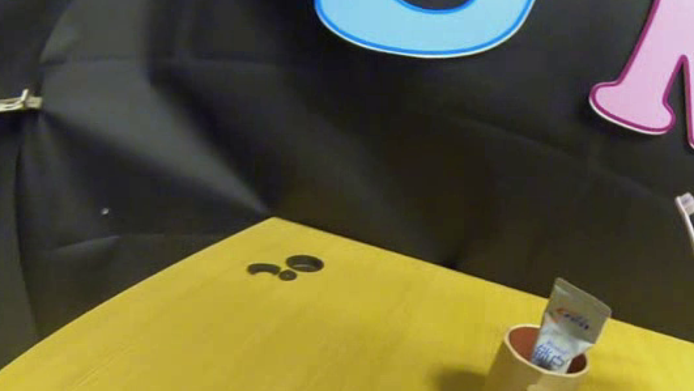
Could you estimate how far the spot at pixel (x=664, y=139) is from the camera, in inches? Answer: About 16 in.
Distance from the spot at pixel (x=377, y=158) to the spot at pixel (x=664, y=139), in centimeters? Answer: Around 39 cm.
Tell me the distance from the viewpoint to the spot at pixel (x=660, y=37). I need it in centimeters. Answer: Roughly 38 cm.
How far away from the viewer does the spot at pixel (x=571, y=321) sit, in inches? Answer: 10 in or so.
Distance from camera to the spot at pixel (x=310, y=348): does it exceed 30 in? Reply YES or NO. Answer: NO.
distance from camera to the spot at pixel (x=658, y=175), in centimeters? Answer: The camera is 43 cm from the spot at pixel (x=658, y=175).
